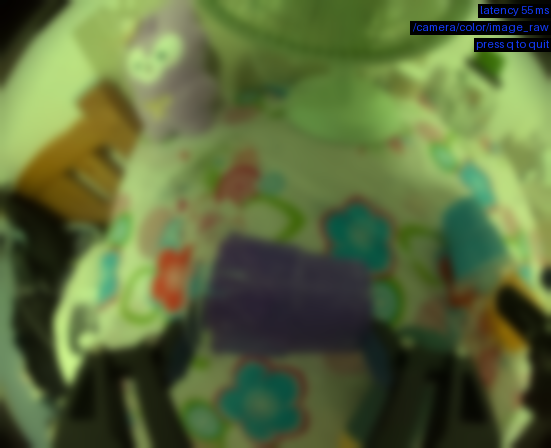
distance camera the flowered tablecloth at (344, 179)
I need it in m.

0.213 metres

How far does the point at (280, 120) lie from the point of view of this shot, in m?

0.259 metres

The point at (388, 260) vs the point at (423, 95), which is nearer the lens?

The point at (388, 260)

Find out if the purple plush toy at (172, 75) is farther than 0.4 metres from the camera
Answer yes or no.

No

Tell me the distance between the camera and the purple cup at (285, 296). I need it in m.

0.079 metres

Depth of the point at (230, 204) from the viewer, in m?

0.218 metres

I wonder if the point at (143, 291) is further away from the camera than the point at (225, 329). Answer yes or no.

Yes

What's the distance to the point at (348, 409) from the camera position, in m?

0.134 metres

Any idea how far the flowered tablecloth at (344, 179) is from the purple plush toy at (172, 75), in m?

0.249 metres

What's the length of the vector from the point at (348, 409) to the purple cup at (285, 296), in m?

0.151 metres

